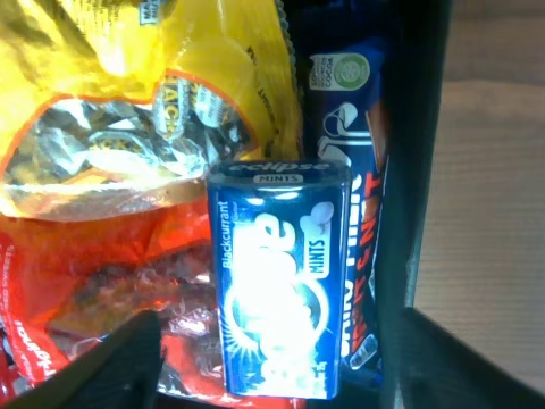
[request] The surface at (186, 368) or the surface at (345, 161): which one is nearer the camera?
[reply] the surface at (345, 161)
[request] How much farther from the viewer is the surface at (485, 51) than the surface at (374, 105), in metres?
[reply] about 0.060 m
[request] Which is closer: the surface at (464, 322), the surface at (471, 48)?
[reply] the surface at (471, 48)
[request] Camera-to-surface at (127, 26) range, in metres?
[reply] about 0.109 m
